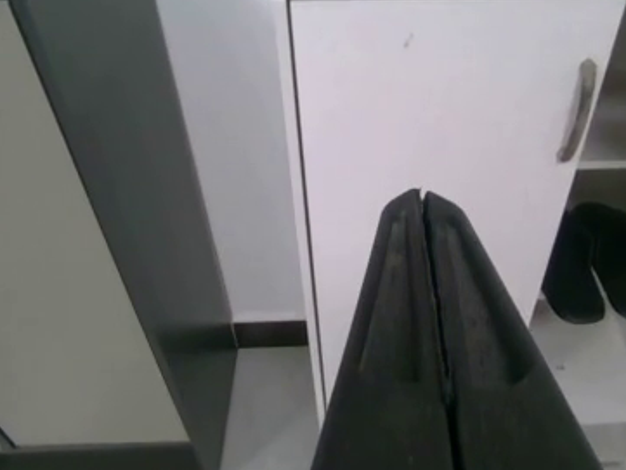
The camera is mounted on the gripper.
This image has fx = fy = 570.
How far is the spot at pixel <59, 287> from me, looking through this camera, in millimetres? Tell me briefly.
That's 568 mm.
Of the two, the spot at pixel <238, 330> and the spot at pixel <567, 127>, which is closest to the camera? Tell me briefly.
The spot at pixel <567, 127> is closer.
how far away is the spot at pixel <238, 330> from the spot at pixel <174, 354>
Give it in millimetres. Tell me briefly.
Roughly 326 mm in a straight line.
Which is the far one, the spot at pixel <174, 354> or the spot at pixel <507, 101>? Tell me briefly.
The spot at pixel <174, 354> is farther.
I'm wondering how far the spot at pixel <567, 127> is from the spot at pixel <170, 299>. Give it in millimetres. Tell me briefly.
Just about 472 mm.
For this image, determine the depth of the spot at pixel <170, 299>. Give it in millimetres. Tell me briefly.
Estimated at 683 mm.
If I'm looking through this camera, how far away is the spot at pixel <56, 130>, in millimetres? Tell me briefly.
Estimated at 451 mm.
